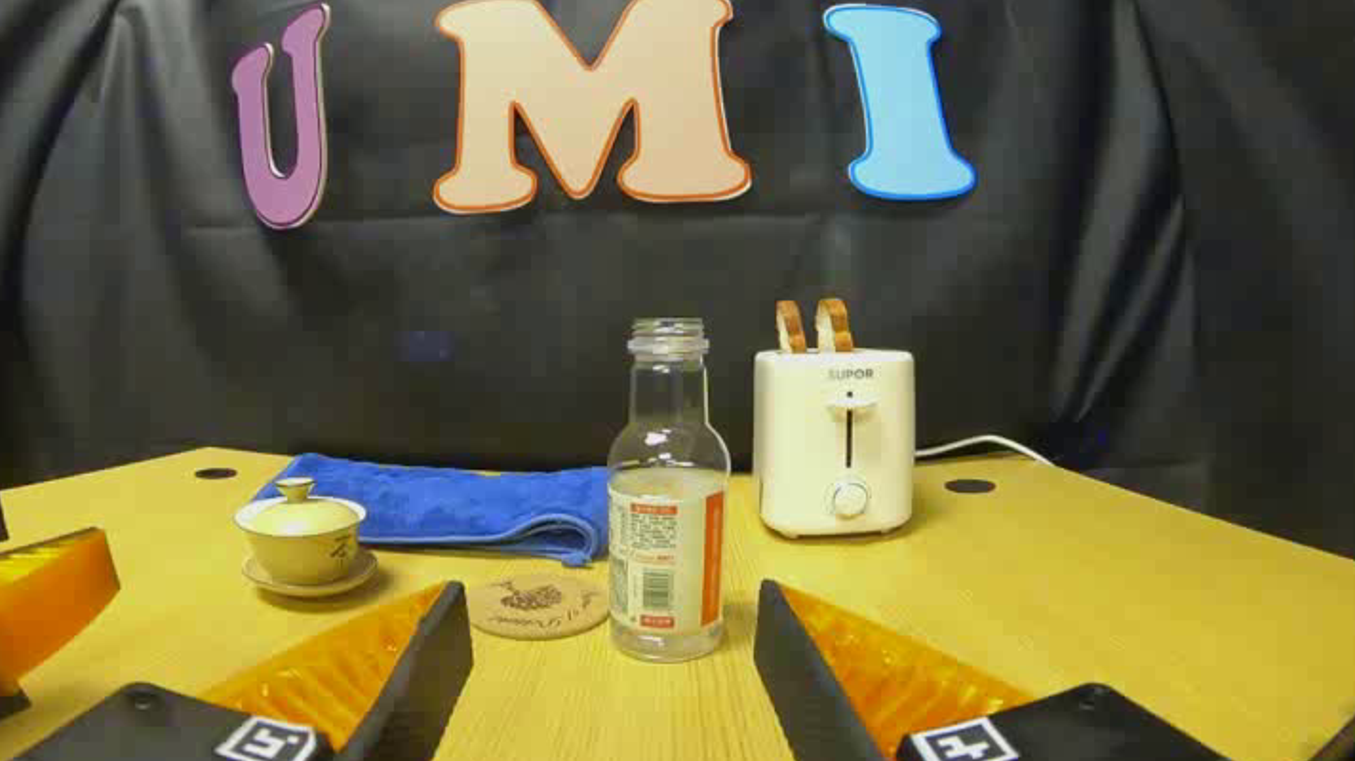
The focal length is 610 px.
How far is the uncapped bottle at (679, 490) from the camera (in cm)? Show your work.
True size ~ 5.8 cm
Edges: (610, 488), (728, 492)
Size in the image = sqrt((728 - 610)**2 + (492 - 488)**2) = 118 px
Depth = focal length * true size / size in the image = 610 * 5.8 / 118 = 30.0 cm
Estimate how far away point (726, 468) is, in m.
0.30
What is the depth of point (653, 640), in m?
0.28
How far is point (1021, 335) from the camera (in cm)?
64.8
